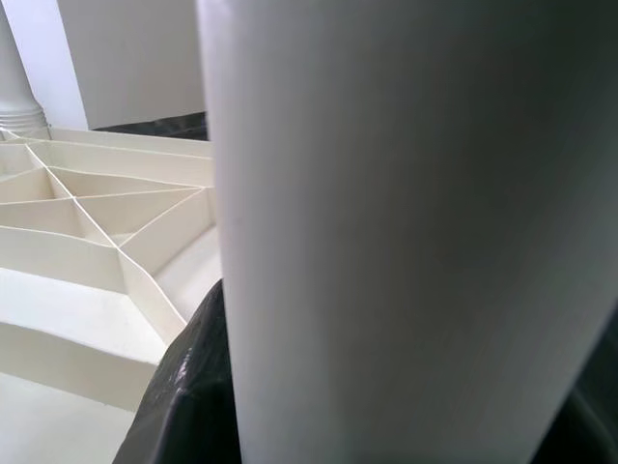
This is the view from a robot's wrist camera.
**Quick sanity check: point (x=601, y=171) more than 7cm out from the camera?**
No.

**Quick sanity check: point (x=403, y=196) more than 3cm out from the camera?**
Yes.

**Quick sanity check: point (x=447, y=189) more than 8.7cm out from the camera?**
No.

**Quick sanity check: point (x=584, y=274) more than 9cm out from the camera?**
No.

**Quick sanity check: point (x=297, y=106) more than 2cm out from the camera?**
Yes.

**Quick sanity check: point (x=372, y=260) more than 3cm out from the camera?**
Yes.

